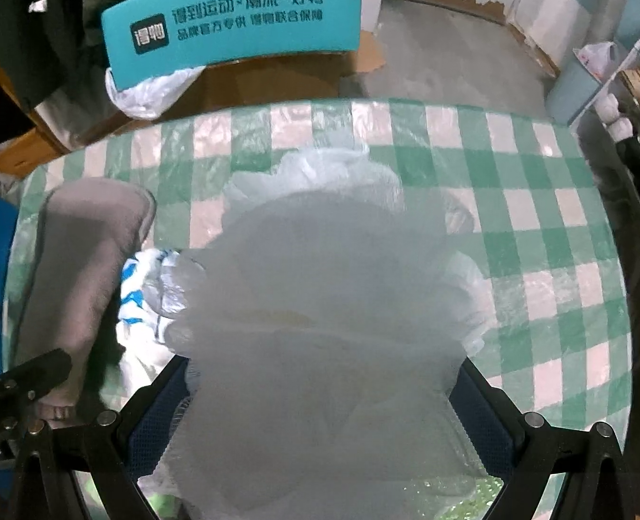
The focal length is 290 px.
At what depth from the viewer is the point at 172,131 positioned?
0.20 m

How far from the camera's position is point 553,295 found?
176 mm

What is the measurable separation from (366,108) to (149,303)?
198mm

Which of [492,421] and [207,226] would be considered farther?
[207,226]

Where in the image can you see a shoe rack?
(638, 109)

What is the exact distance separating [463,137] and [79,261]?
0.983 ft

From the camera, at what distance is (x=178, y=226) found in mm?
192

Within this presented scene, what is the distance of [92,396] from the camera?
0.15 m

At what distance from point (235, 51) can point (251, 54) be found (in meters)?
0.02

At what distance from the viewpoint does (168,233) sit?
19.0 centimetres

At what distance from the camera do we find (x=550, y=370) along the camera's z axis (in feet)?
0.53

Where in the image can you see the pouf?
(330, 328)

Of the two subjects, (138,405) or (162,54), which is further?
(162,54)

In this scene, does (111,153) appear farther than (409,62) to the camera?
No

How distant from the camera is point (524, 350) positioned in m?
0.17

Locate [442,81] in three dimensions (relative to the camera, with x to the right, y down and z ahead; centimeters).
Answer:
(38.8, -57.5, 75.2)

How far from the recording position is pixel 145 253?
0.14 m

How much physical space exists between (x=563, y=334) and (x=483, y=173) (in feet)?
0.48

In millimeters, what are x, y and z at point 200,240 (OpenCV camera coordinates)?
(-82, -14, 190)

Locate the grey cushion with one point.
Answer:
[83, 271]
